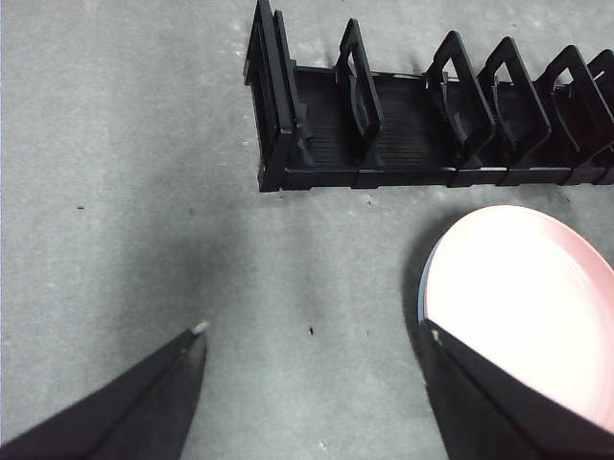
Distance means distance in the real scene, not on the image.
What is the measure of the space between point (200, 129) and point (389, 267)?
0.620 ft

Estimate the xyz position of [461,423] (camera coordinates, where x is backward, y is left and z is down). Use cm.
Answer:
(-9.4, -3.2, 4.1)

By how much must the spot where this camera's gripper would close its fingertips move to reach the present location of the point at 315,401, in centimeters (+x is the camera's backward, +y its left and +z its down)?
(-16.8, 0.0, 8.4)

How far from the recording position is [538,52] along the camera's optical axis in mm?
524

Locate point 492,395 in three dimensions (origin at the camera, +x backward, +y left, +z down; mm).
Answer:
(-82, -33, 31)

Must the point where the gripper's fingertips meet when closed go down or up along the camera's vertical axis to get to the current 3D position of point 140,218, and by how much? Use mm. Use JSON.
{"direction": "up", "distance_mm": 38}

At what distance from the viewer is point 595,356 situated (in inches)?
14.32

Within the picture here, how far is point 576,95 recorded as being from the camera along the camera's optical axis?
17.74 inches

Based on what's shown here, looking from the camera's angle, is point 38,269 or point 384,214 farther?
point 384,214

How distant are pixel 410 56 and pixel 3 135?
37.2cm

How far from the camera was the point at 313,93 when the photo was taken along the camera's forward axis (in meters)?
0.391

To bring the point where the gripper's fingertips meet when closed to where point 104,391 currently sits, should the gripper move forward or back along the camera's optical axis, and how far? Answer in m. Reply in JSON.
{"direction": "back", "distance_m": 0.037}

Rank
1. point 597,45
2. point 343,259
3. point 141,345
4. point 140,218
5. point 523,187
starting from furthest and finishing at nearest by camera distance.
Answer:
point 597,45, point 523,187, point 343,259, point 140,218, point 141,345

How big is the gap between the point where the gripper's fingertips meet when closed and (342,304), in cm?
20.4

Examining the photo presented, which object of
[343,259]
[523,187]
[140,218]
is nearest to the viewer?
[140,218]

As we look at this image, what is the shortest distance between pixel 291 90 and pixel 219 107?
0.097m

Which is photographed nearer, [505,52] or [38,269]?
[38,269]

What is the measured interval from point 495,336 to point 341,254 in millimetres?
139

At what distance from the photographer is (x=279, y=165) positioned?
12.44 inches

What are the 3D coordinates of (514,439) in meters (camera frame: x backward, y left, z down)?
(-0.074, -0.034, 0.035)

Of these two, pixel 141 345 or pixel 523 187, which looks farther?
pixel 523 187

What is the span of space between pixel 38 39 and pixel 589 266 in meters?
0.500

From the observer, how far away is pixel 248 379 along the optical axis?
286mm

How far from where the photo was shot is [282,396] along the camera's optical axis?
287 millimetres

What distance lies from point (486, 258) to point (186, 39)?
0.325m

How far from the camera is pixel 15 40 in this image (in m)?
0.340

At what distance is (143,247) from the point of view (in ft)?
0.988
